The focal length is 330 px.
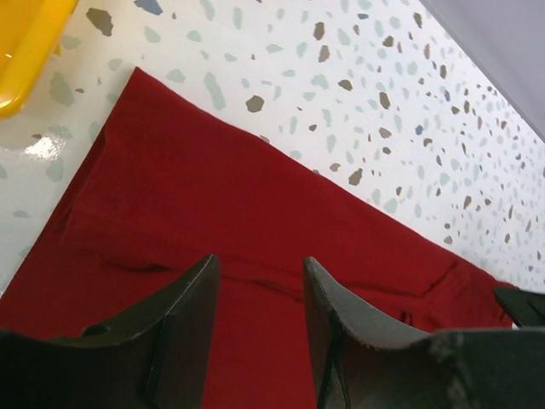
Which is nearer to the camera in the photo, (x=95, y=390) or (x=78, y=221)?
(x=95, y=390)

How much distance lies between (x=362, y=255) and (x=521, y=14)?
1.209 ft

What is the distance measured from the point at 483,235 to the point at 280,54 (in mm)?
421

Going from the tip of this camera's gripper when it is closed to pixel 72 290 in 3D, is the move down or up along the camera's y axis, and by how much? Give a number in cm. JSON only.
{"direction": "down", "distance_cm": 3.2}

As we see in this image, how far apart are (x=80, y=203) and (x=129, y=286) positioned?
6.9cm

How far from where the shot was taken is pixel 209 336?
122 millimetres

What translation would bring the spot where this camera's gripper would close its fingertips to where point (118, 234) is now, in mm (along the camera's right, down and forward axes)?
(-103, -5, 81)

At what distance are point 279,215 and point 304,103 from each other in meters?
0.114

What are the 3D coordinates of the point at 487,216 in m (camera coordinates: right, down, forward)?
(0.330, 0.014, 0.518)

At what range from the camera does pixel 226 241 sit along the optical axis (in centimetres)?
28.1

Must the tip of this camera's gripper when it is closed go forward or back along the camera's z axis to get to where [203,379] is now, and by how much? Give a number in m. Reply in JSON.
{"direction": "back", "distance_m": 0.033}

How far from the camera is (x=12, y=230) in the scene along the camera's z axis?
0.691 feet

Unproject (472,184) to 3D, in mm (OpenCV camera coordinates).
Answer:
(291, -34, 493)

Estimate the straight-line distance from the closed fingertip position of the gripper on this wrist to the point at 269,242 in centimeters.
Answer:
15.6

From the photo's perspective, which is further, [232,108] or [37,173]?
[232,108]

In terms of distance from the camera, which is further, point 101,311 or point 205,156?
point 205,156

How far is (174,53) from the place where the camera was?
262 millimetres

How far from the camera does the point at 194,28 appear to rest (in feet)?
0.884

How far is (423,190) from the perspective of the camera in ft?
1.415

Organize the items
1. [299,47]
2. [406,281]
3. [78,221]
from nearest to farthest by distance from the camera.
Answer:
[78,221]
[299,47]
[406,281]

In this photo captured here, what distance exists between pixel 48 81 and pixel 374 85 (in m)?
0.314

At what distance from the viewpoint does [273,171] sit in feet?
1.000

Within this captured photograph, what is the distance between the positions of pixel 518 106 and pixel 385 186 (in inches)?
14.27

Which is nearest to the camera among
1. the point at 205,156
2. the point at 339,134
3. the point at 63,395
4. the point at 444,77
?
the point at 63,395

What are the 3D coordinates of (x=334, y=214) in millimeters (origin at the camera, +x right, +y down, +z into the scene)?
(58, 7, 345)

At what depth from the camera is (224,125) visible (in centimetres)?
27.8

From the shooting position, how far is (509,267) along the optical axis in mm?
562
